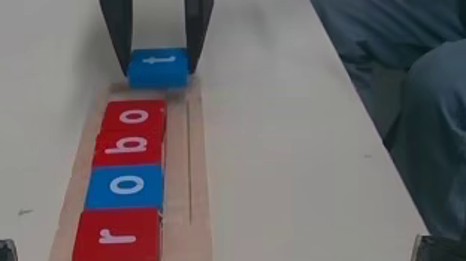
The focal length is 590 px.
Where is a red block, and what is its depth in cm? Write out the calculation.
Pixel: (115, 239)
Opposite edges: (76, 240), (160, 240)
Size in the image = 160 − 76 = 84 px
Real size ≈ 3.3 cm
Distance from the camera = focal length × real size / size in the image = 590 × 3.3 / 84 = 23.2 cm
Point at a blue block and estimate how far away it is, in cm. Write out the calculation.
Pixel: (118, 187)
Opposite edges: (88, 188), (161, 186)
Size in the image = √((161 − 88)² + (188 − 186)²) = 73 px
Real size ≈ 3.2 cm
Distance from the camera = focal length × real size / size in the image = 590 × 3.2 / 73 = 25.9 cm
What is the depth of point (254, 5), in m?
0.46
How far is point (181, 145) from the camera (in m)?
0.29
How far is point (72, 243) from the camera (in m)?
0.24
